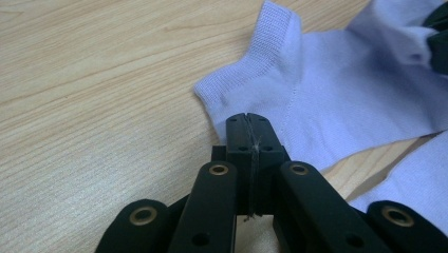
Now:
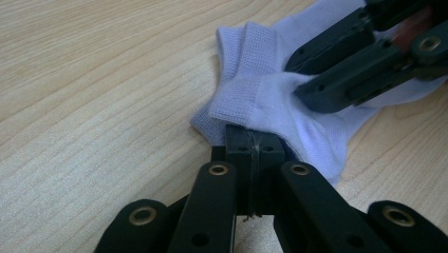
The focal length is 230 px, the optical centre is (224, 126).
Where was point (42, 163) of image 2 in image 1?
out of view
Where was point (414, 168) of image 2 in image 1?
out of view
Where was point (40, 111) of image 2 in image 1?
out of view
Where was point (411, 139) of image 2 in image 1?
out of view
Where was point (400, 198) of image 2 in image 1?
out of view
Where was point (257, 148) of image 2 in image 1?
on the gripper
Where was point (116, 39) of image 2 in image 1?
hidden
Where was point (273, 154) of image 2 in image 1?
on the gripper
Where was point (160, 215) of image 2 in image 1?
on the gripper
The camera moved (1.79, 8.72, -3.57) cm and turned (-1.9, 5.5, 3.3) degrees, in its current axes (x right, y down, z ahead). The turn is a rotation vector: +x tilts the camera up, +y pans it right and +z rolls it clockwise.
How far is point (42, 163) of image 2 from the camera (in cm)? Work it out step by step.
Same point in image 1: out of view, so can't triangulate
Estimated depth ≈ 9.7 cm
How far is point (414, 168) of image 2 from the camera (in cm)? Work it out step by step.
Same point in image 1: out of view, so can't triangulate
Estimated depth ≈ 12.3 cm
